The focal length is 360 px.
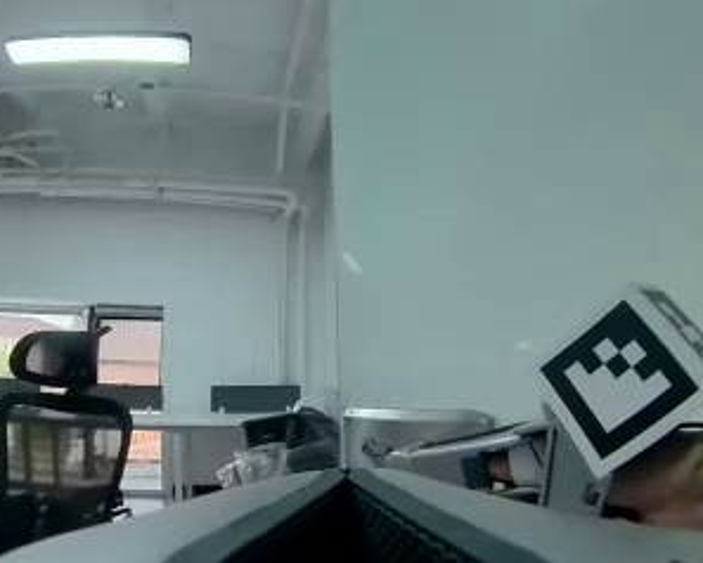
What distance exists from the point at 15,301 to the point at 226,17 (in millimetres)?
3397

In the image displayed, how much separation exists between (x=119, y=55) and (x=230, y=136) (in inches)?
80.57

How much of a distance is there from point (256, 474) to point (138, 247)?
290.2 cm

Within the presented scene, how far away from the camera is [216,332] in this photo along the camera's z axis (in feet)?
11.19

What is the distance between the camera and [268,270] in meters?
3.73

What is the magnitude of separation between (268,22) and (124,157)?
2.17 metres

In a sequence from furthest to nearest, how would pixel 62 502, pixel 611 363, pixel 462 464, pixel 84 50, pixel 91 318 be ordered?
pixel 91 318
pixel 84 50
pixel 62 502
pixel 462 464
pixel 611 363

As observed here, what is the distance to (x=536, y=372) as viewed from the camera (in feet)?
0.52

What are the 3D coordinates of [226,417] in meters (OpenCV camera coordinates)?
(-1.128, 1.220, 2.982)

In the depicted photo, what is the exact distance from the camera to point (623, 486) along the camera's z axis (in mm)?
119

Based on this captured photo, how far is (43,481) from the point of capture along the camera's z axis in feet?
2.14

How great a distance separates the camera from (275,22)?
252.7 centimetres

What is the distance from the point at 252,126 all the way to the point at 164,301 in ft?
6.93

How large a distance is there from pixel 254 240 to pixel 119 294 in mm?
1514

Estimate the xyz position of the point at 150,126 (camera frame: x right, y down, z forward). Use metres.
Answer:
(-2.215, -1.743, 3.512)

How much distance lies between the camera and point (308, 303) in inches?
147.47

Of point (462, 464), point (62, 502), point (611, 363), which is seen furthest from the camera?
point (62, 502)

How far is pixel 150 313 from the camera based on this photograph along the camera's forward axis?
3353mm

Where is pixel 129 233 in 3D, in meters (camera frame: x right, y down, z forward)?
(-2.330, -0.530, 3.396)

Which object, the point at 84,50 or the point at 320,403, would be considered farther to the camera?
the point at 320,403

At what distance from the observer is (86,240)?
10.645ft

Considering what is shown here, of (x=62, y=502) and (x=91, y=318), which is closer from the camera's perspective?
(x=62, y=502)

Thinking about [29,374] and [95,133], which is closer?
[29,374]
